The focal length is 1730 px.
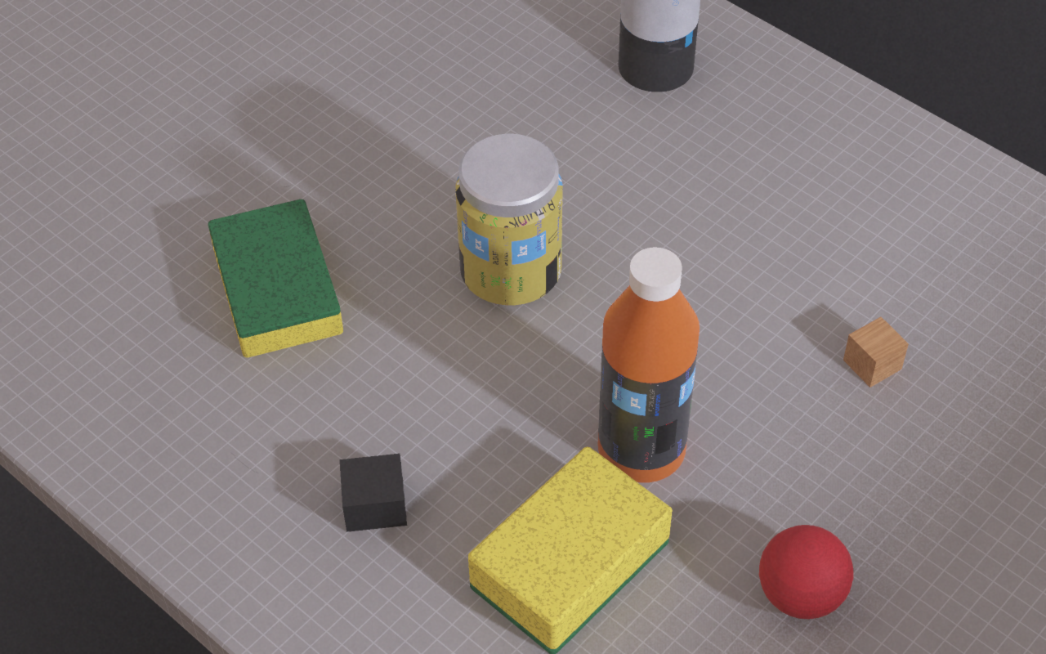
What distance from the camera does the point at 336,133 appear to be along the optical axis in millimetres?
1326

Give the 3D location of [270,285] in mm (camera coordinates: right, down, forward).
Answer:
(-175, -29, 1194)

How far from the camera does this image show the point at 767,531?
43.32 inches

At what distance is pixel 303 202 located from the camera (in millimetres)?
1243

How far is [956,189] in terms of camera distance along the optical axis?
128.4 cm

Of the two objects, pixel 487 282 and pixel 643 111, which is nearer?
pixel 487 282

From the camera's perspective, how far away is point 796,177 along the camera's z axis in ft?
4.240

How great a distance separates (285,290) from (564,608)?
317mm

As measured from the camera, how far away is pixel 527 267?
118.2 cm

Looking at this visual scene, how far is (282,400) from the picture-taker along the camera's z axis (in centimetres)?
116.8

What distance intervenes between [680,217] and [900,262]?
6.36 inches

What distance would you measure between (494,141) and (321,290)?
158 millimetres

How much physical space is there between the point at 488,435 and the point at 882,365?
268mm

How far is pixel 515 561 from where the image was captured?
41.07 inches

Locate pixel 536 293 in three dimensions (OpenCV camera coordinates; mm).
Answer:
(9, -23, 1208)

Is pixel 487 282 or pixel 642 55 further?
pixel 642 55
